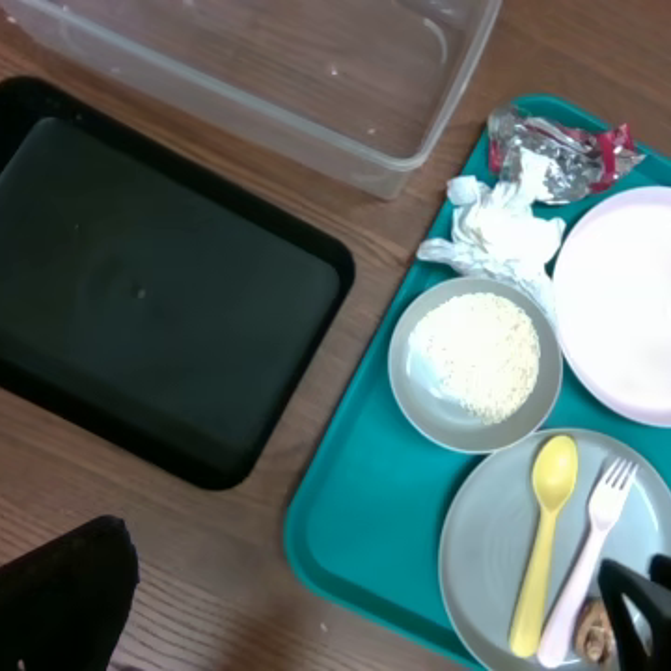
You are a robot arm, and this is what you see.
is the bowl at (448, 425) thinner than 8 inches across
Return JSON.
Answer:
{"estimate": true}
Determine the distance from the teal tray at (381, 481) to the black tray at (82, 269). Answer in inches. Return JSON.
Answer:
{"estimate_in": 10}
